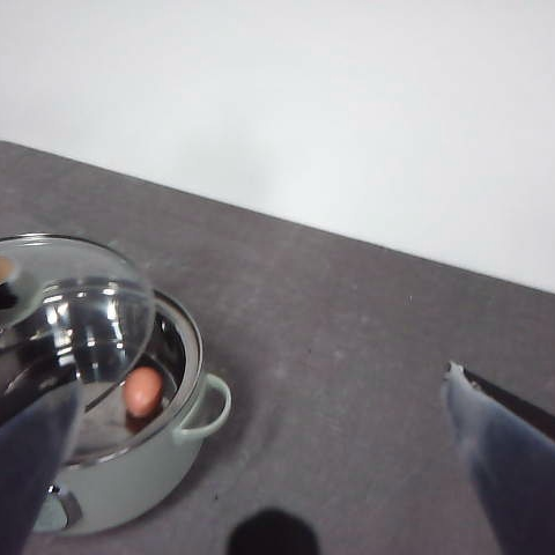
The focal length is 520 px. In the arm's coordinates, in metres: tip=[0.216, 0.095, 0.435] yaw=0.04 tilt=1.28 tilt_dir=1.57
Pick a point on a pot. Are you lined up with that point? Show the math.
Pot: pixel (135, 496)
Spot straight below the gripper: below the picture
Offset right in the picture ≈ -0.069 m
Offset up in the picture ≈ 0.157 m
Picture right, in the arm's axes = (cos(yaw), sin(yaw)) = (cos(0.04), sin(0.04)) = (0.999, 0.040)
Picture up, in the arm's axes = (-sin(yaw), cos(yaw)) = (-0.040, 0.999)
Move = offset right × picture right + offset up × picture up = -0.069 × (0.999, 0.040) + 0.157 × (-0.040, 0.999) = (-0.075, 0.154) m
Target = tip + move = (0.216, 0.095) + (-0.075, 0.154) = (0.141, 0.249) m
Distance to move = √((-0.075)² + 0.154²) = 0.171 m
Lined up (within 0.02 m)? 0.171 ≥ 0.02, so no
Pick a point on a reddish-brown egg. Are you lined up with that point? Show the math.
Reddish-brown egg: pixel (142, 392)
Spot straight below the gripper: below the picture
Offset right in the picture ≈ -0.082 m
Offset up in the picture ≈ 0.258 m
Picture right, in the arm's axes = (cos(yaw), sin(yaw)) = (cos(0.04), sin(0.04)) = (0.999, 0.040)
Picture up, in the arm's axes = (-sin(yaw), cos(yaw)) = (-0.040, 0.999)
Move = offset right × picture right + offset up × picture up = -0.082 × (0.999, 0.040) + 0.258 × (-0.040, 0.999) = (-0.092, 0.254) m
Target = tip + move = (0.216, 0.095) + (-0.092, 0.254) = (0.124, 0.349) m
Distance to move = √((-0.092)² + 0.254²) = 0.270 m
Lined up (within 0.02 m)? 0.270 ≥ 0.02, so no
